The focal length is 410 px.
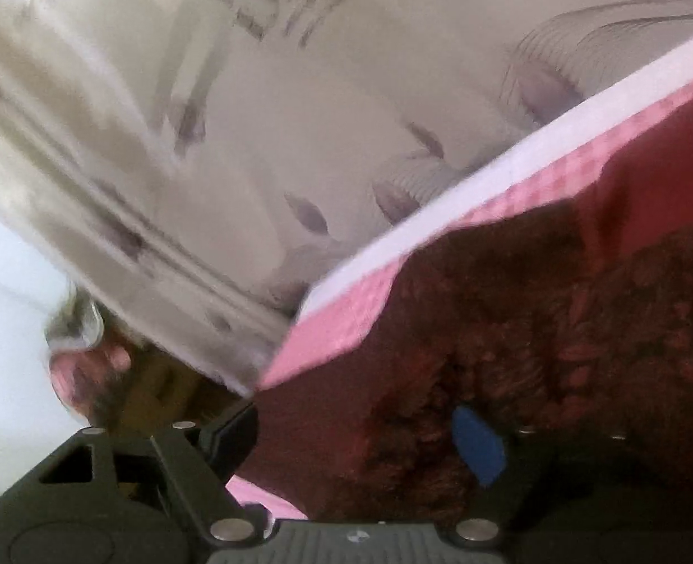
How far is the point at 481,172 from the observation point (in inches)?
15.64

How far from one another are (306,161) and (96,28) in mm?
381

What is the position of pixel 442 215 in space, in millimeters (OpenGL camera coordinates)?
(98, 68, -417)

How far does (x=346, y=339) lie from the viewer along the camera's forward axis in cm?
43.5

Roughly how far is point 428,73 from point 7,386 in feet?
4.943

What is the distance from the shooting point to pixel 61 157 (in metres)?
0.582

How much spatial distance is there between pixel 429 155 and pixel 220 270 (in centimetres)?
40.7

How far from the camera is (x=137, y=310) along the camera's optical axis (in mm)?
961

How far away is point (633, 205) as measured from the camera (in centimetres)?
17.2

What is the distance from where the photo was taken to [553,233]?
19.1 centimetres

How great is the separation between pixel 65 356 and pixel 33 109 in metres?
0.712

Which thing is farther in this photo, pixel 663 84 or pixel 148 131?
pixel 148 131

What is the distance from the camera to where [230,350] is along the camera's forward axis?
41.17 inches

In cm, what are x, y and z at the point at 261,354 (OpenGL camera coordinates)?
(-21.7, -18.4, -103.8)

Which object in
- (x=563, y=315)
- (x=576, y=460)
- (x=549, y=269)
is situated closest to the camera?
(x=576, y=460)

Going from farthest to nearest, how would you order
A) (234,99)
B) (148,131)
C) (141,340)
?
(141,340) → (148,131) → (234,99)

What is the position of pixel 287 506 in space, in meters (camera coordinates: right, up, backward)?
(-0.051, -0.189, -0.315)

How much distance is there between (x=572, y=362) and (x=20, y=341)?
1.582m

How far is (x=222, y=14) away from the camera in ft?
1.224

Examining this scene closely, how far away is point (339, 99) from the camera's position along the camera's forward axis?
0.414 meters

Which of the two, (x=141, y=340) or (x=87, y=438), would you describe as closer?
(x=87, y=438)

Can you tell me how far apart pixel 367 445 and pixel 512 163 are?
0.289 m

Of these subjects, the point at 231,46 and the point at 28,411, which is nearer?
the point at 231,46
